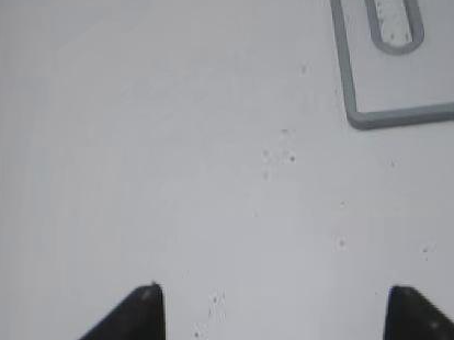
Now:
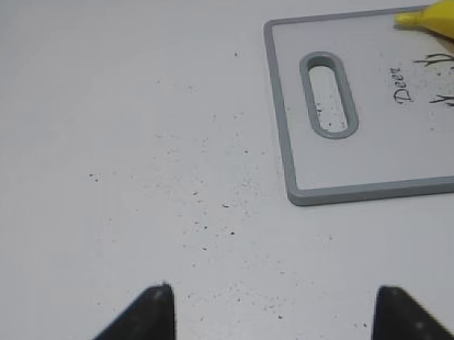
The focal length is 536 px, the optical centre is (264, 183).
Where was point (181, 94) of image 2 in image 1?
[233, 5]
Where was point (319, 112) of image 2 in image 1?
[381, 21]
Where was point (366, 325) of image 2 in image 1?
[426, 250]
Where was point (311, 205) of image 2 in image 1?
[373, 128]
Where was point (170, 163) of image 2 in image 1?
[226, 84]
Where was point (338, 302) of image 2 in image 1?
[398, 228]
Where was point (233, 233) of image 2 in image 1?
[292, 157]
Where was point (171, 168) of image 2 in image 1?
[228, 89]
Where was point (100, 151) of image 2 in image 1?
[156, 72]
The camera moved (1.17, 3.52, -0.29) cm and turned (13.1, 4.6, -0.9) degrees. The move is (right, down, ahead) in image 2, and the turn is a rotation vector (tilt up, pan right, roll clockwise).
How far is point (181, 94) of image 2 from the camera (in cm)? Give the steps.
Same point in image 1: (233, 5)
Lens distortion: small
Without the rotation = (233, 5) rotated by (-13.1, -4.6, 0.9) degrees = (194, 132)
Disparity in y = 132 - 94 = 38 px
Pixels from centre = 132 - 183 = -51 px
Depth = (focal length * move down - pixels from centre * move ahead) / disparity = (536 * 3.52 - (-51) * (-0.29)) / 38 = (1886.72 - 14.79) / 38 = 1871.93 / 38 = 49.3 cm
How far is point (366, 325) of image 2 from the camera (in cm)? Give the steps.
Same point in image 1: (426, 250)
Lens distortion: small
Without the rotation = (426, 250) rotated by (-13.1, -4.6, 0.9) degrees = (386, 380)
Disparity in y = 380 - 325 = 55 px
Pixels from centre = 380 - 183 = 197 px
Depth = (focal length * move down - pixels from centre * move ahead) / disparity = (536 * 3.52 - 197 * (-0.29)) / 55 = (1886.72 - (-57.13)) / 55 = 1943.85 / 55 = 35.3 cm
